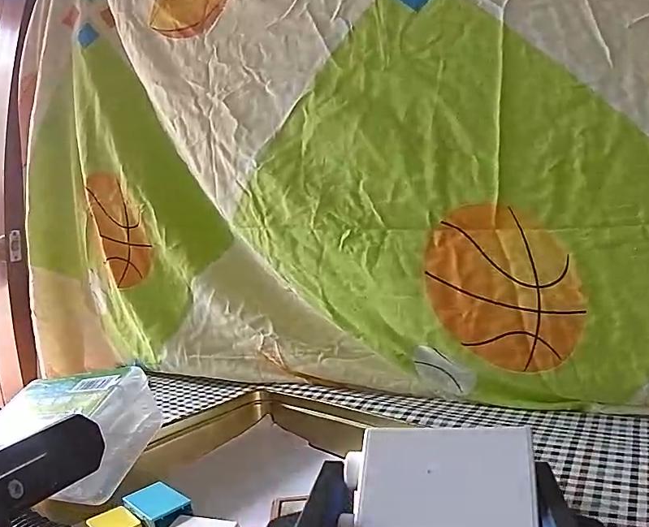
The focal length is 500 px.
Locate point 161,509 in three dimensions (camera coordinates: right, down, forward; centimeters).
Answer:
(-10.4, 13.8, 26.0)

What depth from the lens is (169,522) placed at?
258mm

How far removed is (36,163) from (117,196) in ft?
0.694

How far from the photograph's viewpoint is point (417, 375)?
514mm

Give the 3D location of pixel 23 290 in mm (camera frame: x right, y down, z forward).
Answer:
(-547, 22, 779)

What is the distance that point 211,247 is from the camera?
24.19 inches

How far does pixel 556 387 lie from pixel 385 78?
35.1cm

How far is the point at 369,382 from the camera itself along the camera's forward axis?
546mm

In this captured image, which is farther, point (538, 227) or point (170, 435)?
point (538, 227)

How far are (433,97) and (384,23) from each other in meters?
0.102

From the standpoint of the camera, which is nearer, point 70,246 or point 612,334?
point 612,334

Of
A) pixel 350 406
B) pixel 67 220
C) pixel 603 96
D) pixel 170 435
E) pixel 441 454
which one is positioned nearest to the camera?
pixel 441 454

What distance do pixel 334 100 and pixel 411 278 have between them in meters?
0.201

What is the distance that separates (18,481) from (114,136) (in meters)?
0.638

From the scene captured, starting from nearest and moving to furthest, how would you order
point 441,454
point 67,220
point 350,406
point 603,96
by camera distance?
point 441,454 → point 603,96 → point 350,406 → point 67,220

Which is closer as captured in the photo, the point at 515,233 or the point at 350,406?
the point at 515,233

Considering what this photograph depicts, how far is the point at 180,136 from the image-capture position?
604 mm

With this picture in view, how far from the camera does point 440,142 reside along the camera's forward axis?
1.498 feet

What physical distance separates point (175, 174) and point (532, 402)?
0.509m

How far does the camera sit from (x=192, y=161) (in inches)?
23.70

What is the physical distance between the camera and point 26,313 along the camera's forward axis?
30.80 inches

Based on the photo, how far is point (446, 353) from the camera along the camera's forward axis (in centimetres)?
48.0

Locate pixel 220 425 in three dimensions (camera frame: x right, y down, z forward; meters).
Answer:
(-0.091, 0.131, 0.397)
